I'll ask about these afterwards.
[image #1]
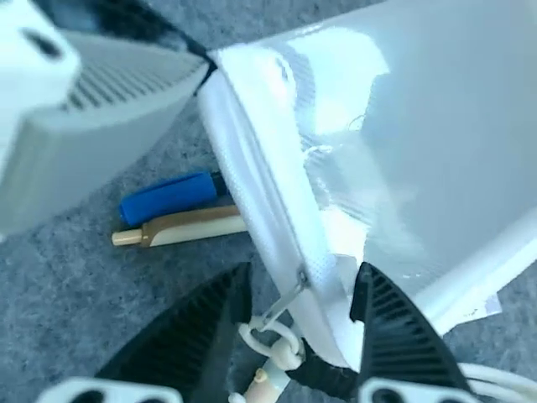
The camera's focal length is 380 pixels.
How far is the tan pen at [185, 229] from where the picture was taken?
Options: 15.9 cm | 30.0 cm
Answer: 15.9 cm
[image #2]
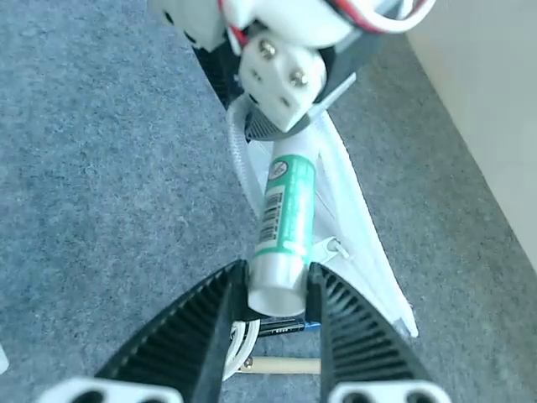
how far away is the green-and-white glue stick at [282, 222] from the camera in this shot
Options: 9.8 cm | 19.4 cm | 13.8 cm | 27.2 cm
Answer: 13.8 cm
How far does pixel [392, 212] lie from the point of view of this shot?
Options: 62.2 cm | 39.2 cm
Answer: 39.2 cm
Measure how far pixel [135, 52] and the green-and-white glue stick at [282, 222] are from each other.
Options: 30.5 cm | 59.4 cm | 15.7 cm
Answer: 30.5 cm
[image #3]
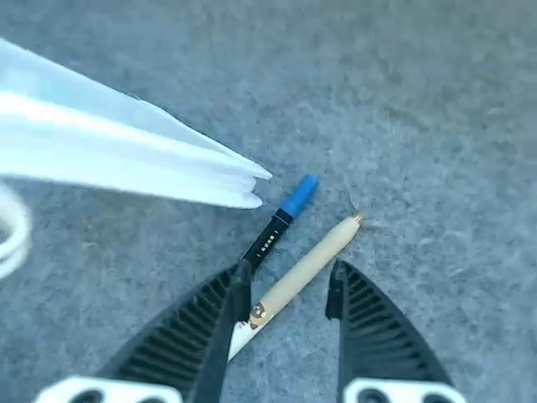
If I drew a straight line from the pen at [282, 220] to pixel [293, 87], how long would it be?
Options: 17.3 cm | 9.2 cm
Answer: 9.2 cm
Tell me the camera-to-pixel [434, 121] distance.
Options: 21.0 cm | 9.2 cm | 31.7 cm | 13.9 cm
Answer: 21.0 cm
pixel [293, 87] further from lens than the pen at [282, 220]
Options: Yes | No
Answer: Yes
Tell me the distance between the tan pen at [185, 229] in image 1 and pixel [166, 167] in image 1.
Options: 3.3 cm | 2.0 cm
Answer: 3.3 cm
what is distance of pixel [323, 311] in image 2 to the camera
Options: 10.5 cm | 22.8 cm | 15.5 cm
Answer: 10.5 cm
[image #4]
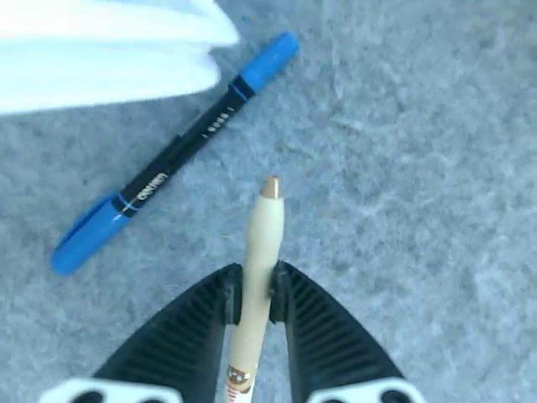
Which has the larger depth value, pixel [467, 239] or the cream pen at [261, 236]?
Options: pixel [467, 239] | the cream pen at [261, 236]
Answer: pixel [467, 239]
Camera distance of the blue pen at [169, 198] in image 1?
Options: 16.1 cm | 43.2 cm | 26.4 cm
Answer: 16.1 cm
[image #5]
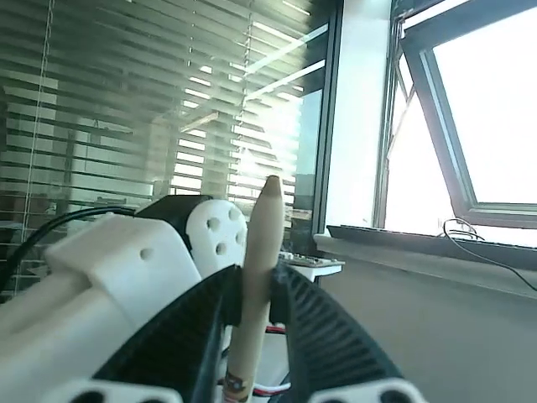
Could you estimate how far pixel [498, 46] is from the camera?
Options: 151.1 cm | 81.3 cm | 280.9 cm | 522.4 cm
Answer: 81.3 cm
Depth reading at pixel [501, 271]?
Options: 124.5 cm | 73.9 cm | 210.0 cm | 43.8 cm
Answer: 43.8 cm
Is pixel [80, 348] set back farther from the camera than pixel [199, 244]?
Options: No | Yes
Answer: No
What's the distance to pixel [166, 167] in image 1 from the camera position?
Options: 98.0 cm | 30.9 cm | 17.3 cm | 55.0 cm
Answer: 17.3 cm
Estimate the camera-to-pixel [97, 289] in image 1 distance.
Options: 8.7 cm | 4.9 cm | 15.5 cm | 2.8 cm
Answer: 15.5 cm
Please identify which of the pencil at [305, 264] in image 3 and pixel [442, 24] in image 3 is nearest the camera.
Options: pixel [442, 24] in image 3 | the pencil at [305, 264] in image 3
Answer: the pencil at [305, 264] in image 3
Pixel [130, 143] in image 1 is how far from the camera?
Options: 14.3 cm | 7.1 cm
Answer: 7.1 cm
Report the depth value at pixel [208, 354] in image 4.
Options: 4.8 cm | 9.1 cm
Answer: 9.1 cm
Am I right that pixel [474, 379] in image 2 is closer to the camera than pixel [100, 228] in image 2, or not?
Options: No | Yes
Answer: No
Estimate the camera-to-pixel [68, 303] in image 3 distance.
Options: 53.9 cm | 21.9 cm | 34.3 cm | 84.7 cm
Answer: 21.9 cm
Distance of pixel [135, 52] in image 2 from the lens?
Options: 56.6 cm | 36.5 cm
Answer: 36.5 cm
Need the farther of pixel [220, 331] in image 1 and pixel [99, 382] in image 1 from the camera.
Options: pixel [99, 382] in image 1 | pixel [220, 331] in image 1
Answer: pixel [220, 331] in image 1
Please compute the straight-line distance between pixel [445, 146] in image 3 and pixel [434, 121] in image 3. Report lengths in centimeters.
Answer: 1.6 cm.
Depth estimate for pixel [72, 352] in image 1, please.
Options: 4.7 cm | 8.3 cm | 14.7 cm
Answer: 14.7 cm
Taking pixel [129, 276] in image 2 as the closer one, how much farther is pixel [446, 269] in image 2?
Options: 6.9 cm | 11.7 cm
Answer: 11.7 cm
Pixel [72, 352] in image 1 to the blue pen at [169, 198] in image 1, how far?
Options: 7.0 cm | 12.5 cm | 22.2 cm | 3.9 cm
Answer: 7.0 cm
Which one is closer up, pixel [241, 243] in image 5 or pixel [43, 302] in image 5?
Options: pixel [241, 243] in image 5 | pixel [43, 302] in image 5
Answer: pixel [43, 302] in image 5
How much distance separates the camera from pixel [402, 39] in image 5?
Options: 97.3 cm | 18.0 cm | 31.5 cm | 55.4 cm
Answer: 97.3 cm
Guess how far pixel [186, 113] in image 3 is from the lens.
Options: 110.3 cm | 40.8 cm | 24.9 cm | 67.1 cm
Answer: 24.9 cm
